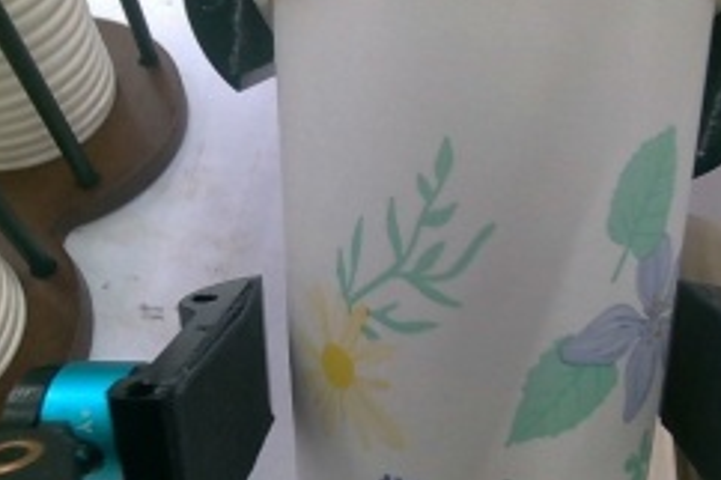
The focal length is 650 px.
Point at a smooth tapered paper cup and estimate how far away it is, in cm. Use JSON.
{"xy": [493, 79], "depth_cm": 6.2}
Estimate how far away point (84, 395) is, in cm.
7.2
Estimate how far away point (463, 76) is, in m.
0.063
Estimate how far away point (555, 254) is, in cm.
6.8
